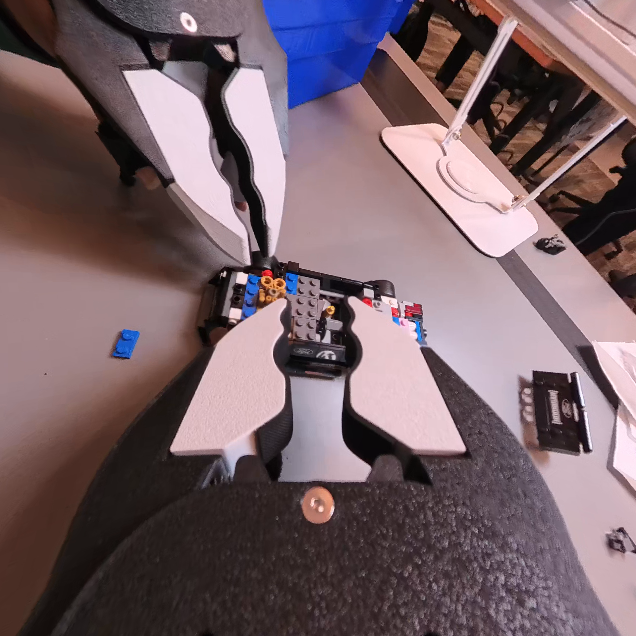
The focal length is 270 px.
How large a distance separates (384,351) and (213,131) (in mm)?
148

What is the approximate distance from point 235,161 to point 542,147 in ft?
6.560

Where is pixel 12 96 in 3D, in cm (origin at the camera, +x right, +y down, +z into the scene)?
(-22.9, -16.6, 20.0)

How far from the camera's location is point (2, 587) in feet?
0.342

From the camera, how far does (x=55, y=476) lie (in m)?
0.122

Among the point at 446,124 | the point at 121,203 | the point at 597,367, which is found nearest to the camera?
the point at 121,203

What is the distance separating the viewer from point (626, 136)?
2.910 meters

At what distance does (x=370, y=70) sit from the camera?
43.8cm

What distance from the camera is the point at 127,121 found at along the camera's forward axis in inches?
4.28

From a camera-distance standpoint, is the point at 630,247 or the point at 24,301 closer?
the point at 24,301

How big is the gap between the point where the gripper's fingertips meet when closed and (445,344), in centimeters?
14.7

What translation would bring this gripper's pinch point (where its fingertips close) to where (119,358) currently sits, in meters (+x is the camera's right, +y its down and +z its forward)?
(-0.112, 0.031, 0.006)

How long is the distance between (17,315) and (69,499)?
0.099 metres

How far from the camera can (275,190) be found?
15.3 centimetres

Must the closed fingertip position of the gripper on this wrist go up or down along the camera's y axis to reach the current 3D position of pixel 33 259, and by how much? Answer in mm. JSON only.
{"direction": "up", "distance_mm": 26}

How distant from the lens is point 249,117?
0.448 feet

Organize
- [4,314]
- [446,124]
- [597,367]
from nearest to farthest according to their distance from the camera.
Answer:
[4,314] < [597,367] < [446,124]

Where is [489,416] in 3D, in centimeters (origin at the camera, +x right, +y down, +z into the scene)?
(4.5, 2.6, 7.0)

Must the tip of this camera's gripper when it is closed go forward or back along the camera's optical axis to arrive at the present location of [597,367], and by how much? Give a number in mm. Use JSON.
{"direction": "forward", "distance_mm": 145}

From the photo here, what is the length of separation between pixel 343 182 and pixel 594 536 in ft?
1.200

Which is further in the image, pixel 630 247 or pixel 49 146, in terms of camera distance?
pixel 630 247

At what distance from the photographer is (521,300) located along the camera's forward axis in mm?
298

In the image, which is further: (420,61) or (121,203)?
(420,61)

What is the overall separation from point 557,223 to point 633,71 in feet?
8.330

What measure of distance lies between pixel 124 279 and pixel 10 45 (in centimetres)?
13.5

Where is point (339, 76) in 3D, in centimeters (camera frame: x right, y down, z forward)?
(2.8, -31.1, 34.4)

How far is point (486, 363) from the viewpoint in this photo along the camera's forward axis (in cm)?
23.9
